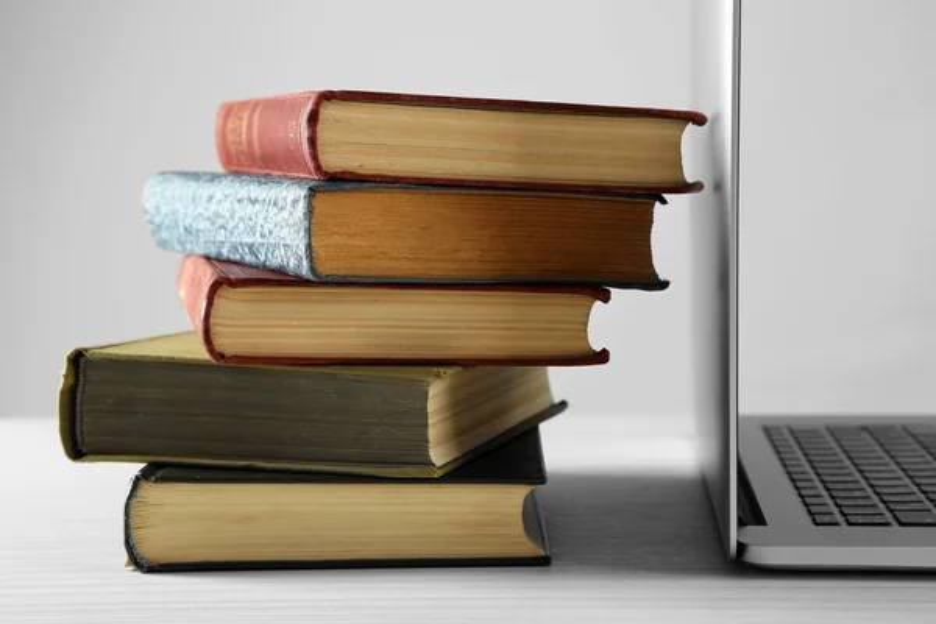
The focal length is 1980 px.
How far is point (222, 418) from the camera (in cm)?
67.1
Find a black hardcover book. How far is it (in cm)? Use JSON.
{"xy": [337, 517], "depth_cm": 66.3}
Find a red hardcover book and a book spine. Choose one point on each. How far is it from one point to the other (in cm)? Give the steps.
Red hardcover book: pixel (454, 142), depth ≈ 67.3 cm
Book spine: pixel (234, 219), depth ≈ 71.1 cm
Difference across the image ≈ 8.3 cm
Depth difference = 71.1 − 67.3 = 3.8 cm
Total distance = √(difference across the image² + depth difference²) = √(8.3² + 3.8²) = 9.1 cm
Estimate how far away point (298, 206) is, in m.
0.663
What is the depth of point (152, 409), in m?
0.674
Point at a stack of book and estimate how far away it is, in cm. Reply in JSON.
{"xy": [373, 325], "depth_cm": 67.5}
